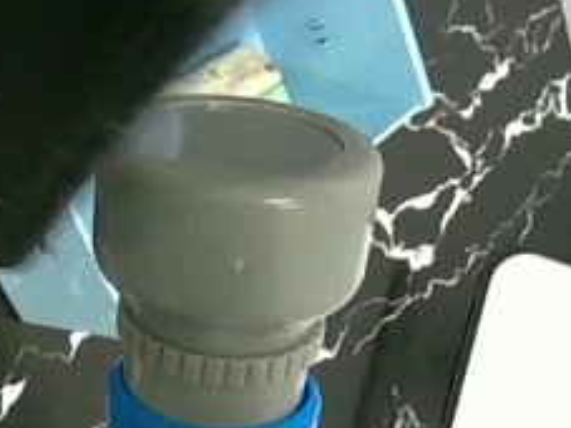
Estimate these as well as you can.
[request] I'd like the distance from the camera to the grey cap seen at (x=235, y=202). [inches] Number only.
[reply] 3.9
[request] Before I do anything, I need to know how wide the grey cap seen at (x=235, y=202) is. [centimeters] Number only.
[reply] 2.9
